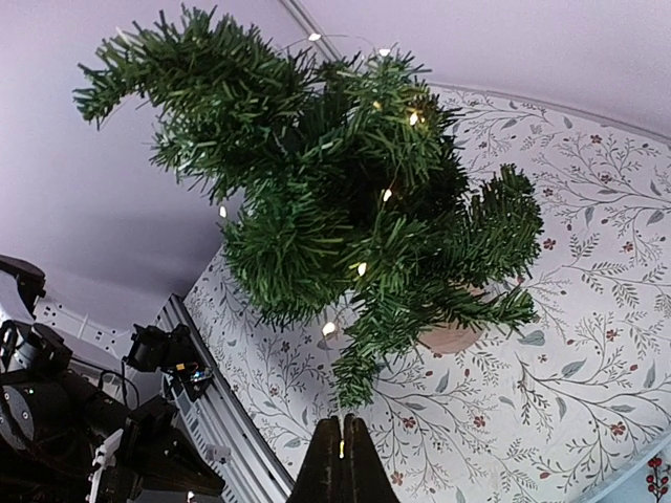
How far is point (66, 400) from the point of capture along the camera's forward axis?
0.24 m

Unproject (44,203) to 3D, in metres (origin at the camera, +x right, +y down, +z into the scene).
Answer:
(-0.604, -0.094, 0.563)

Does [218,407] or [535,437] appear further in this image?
[218,407]

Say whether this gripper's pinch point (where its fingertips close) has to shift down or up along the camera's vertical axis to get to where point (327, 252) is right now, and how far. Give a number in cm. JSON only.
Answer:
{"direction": "up", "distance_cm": 5.1}

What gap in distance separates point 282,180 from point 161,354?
0.56m

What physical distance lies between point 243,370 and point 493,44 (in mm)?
709

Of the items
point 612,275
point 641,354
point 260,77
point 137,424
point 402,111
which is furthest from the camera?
point 612,275

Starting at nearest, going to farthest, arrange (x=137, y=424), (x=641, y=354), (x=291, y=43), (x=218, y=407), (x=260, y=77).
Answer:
1. (x=260, y=77)
2. (x=137, y=424)
3. (x=641, y=354)
4. (x=218, y=407)
5. (x=291, y=43)

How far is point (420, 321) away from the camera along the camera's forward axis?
0.24 meters

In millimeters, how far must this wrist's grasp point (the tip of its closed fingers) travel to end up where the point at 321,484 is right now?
32

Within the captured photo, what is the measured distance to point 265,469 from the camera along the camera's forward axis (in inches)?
18.65

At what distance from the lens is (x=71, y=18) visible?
0.45 meters

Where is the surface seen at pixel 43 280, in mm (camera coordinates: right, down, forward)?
(-482, 50, 448)

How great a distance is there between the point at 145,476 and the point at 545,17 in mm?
722

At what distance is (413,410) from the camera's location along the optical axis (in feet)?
1.34

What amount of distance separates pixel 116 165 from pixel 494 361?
0.77m

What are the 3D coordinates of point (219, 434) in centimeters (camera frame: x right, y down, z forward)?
(-20.8, 32.7, 55.3)

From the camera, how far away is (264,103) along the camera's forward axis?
0.17m

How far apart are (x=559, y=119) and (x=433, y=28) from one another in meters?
0.28

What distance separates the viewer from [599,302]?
33.8cm

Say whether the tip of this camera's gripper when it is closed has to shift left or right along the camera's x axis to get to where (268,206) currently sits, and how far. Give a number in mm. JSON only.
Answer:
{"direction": "left", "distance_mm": 37}

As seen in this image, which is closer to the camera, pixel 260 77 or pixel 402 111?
pixel 260 77

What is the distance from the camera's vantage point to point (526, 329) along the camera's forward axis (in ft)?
1.23

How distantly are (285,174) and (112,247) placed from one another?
0.69 m

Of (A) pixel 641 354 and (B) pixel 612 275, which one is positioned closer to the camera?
(A) pixel 641 354

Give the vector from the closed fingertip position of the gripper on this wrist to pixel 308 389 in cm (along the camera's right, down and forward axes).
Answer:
(-4.4, 15.6, 41.3)

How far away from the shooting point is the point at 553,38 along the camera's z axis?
0.40m
